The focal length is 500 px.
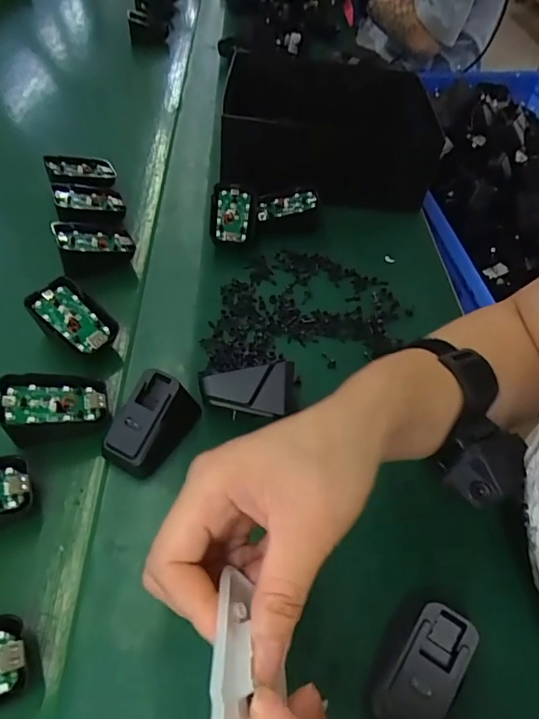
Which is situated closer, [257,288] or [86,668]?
[86,668]

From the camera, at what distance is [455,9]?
80.1 cm

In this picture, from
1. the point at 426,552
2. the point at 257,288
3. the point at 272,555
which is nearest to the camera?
the point at 272,555

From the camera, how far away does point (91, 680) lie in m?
0.263

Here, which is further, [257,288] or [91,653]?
[257,288]

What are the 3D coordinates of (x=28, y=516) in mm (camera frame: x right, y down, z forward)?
(-155, 101, 320)

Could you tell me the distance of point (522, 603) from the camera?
0.933 feet

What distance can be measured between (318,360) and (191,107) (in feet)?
1.478

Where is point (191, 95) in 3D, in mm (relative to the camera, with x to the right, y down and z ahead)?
(-110, -371, 698)

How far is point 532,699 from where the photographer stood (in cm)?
26.2

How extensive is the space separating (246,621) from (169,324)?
0.275m

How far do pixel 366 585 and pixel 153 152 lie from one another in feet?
1.724

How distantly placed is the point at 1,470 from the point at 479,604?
30.3cm

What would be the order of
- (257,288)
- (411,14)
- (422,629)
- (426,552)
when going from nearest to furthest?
1. (422,629)
2. (426,552)
3. (257,288)
4. (411,14)

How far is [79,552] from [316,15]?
0.869 m

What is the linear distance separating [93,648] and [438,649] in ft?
0.607

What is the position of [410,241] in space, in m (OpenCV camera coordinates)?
(0.154, -0.129, 0.543)

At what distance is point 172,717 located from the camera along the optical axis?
26.0cm

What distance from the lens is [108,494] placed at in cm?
32.3

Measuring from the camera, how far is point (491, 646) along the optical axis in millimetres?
279

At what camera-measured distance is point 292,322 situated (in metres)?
0.435

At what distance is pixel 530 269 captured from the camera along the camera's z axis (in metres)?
0.609

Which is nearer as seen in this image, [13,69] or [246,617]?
[246,617]
